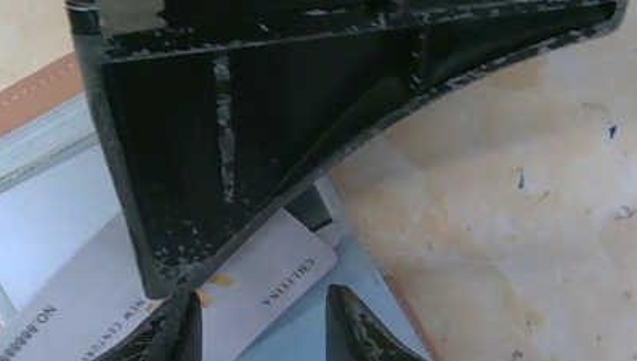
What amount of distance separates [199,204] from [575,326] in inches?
5.13

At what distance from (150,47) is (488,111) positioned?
0.432 ft

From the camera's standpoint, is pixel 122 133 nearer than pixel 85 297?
Yes

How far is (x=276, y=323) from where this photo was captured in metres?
0.19

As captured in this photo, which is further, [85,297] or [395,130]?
[395,130]

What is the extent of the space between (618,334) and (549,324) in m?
0.02

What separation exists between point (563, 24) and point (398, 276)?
0.10 meters

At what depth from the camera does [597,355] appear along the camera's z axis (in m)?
0.22

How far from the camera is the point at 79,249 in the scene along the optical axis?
0.579ft

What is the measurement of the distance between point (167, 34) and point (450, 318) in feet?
0.44

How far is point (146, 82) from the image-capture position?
0.406 feet

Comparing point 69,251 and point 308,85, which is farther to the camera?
point 69,251

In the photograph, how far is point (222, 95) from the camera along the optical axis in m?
0.13

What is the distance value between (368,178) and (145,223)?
8.0cm

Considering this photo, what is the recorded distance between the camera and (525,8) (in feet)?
0.39

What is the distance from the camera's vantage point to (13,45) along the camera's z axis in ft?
0.65

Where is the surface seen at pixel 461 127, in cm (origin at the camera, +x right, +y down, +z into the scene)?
(4.3, -1.6, 21.6)

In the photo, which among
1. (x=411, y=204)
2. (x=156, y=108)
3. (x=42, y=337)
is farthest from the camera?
(x=411, y=204)

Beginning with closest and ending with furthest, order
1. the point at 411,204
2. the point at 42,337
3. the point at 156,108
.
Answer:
the point at 156,108, the point at 42,337, the point at 411,204

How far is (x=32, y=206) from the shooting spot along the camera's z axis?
0.17 meters

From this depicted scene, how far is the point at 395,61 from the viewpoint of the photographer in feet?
0.45

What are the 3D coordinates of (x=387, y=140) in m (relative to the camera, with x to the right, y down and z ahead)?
(0.020, -0.012, 0.212)

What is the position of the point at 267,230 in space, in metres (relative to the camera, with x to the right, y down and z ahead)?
(-0.014, 0.013, 0.186)
